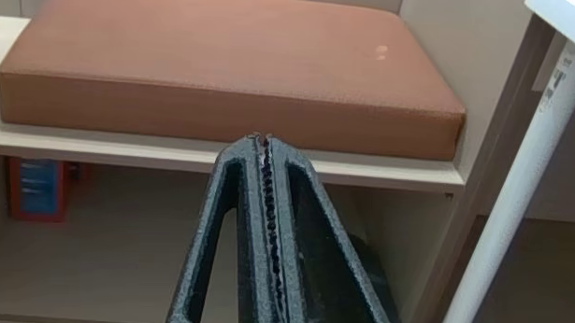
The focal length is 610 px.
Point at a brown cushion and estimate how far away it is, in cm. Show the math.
Position in the image: (227, 61)
Endpoints: (11, 48), (447, 86)
Apparent size = √((447 − 11)² + (86 − 48)²) = 438 px
Real size ≈ 68.1 cm
Depth = focal length × real size / apparent size = 610 × 68.1 / 438 = 94.8 cm
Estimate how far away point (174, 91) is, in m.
0.871
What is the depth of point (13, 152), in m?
0.874
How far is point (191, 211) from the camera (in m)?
1.316
